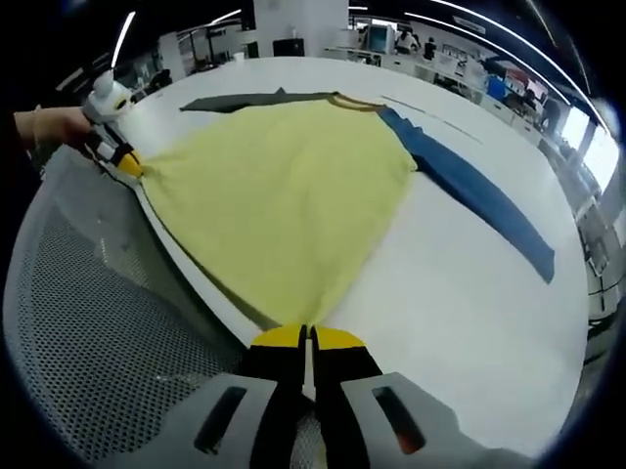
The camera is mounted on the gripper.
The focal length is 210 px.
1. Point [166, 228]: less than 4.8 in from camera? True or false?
False.
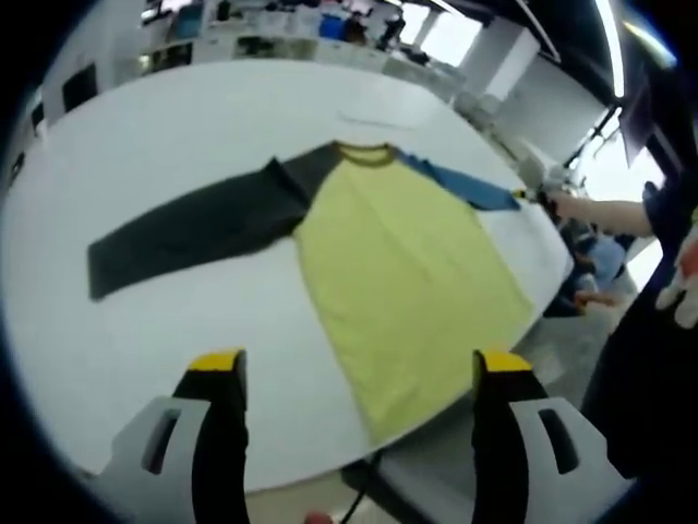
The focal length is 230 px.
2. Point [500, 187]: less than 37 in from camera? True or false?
True.
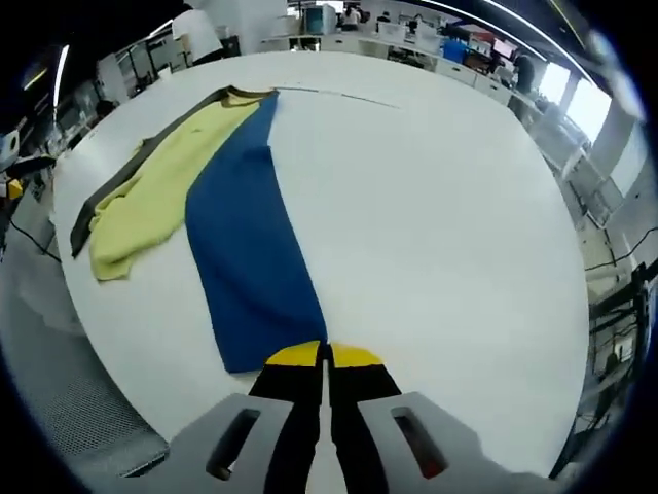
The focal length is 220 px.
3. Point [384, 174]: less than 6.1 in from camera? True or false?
False.
